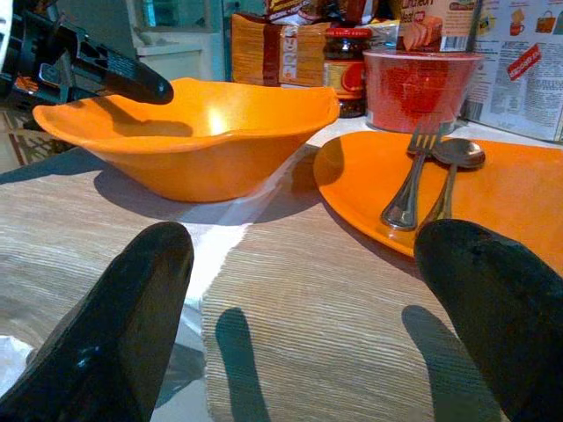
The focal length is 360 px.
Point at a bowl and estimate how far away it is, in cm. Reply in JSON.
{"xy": [206, 147], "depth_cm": 15.8}
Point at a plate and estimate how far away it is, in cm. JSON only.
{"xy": [495, 198], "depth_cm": 22.9}
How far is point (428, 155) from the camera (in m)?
0.29
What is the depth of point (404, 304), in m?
0.14
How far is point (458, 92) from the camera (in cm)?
36.9
